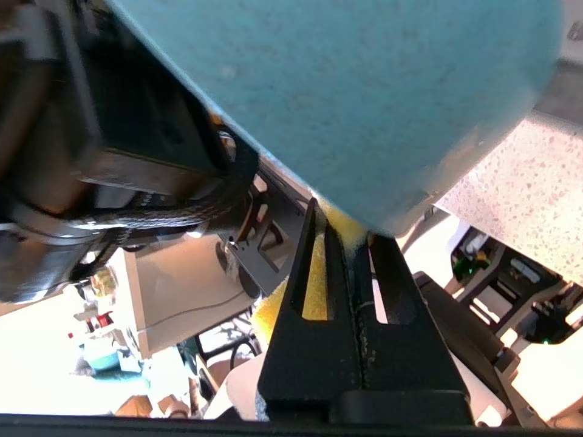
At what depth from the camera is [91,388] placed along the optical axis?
146.02 inches

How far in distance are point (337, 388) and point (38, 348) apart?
14.326 ft

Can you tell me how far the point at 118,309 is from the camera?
1692 mm

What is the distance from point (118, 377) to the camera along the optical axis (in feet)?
12.694

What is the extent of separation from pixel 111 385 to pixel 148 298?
2550 millimetres

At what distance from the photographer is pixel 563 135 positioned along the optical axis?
26.4 centimetres

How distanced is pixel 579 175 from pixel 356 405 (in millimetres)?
280

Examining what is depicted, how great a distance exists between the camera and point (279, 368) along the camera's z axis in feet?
0.251

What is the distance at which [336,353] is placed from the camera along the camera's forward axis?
0.079 meters

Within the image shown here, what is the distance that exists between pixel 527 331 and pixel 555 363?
11.3 centimetres

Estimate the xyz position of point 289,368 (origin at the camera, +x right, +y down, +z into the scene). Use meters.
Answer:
(0.000, 0.029, 0.076)

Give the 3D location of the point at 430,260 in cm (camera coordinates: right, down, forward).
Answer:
(42.3, 12.7, 117.3)

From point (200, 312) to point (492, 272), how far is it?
1.349 meters

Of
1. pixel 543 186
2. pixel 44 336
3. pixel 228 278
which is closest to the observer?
pixel 543 186

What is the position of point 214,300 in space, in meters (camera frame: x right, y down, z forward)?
(-0.379, 0.407, 1.944)

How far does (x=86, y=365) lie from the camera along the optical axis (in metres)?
3.805

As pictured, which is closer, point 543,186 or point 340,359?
point 340,359

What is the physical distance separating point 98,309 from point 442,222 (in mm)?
1500

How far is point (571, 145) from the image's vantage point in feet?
0.858

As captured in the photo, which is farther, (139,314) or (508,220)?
(139,314)

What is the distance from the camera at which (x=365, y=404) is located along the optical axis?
0.220 feet

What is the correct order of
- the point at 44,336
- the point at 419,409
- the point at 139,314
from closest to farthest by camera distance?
1. the point at 419,409
2. the point at 139,314
3. the point at 44,336
